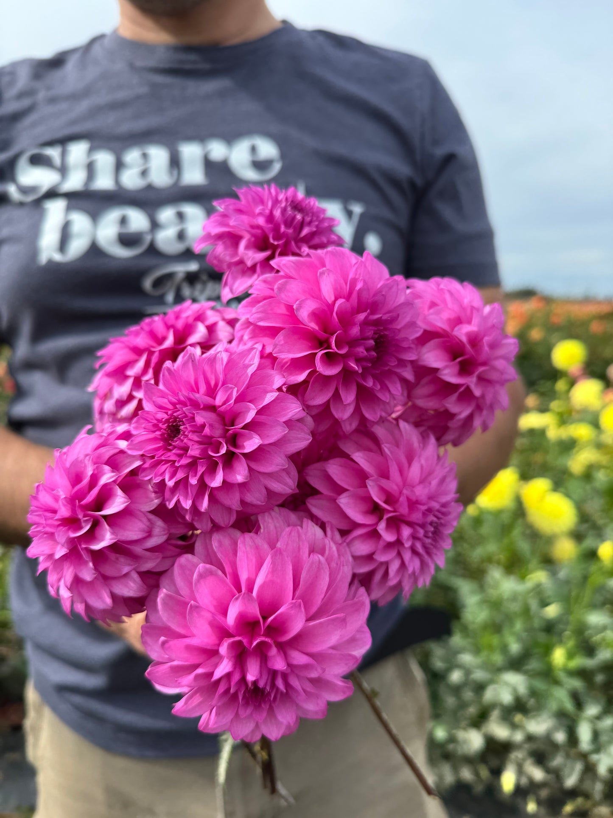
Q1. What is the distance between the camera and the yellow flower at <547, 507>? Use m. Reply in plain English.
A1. The distance between the lens and the yellow flower at <547, 507> is 1.65 meters.

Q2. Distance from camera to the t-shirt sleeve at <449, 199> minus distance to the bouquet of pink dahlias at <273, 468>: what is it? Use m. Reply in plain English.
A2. The additional distance from the camera to the t-shirt sleeve at <449, 199>, beyond the bouquet of pink dahlias at <273, 468>, is 0.46 meters.

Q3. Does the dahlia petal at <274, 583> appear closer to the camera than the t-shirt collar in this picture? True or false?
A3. True

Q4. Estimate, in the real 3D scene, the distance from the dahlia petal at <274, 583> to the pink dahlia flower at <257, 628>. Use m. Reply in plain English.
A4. A string stretched from the dahlia petal at <274, 583> to the pink dahlia flower at <257, 628> would measure 0.03 meters.

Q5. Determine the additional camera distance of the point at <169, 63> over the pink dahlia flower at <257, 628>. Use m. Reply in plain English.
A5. The point at <169, 63> sits deeper in the scene than the pink dahlia flower at <257, 628>, by 0.46 meters.

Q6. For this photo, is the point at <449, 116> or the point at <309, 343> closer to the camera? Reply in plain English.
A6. Of the point at <449, 116> and the point at <309, 343>, nearest the camera position is the point at <309, 343>.

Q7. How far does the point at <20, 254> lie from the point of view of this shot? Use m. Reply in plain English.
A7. In camera coordinates, the point at <20, 254> has a depth of 0.95 meters.

